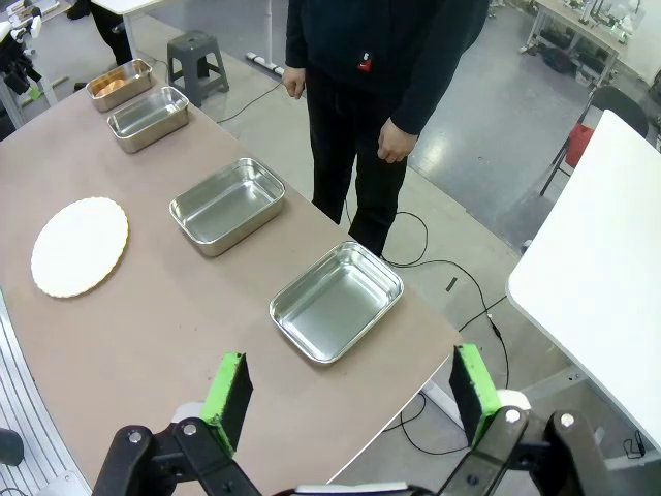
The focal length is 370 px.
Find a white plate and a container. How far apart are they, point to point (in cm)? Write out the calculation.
White plate: pixel (79, 247), depth ≈ 59.6 cm
Container: pixel (334, 304), depth ≈ 59.2 cm
Offset in the image plane ≈ 49.1 cm
Depth offset = 59.6 − 59.2 = 0.4 cm
Distance = √(offset in the image plane² + depth offset²) = √(49.1² + 0.4²) = 49.1 cm
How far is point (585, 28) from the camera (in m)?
2.022
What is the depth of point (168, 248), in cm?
62.1
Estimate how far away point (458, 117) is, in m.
2.371
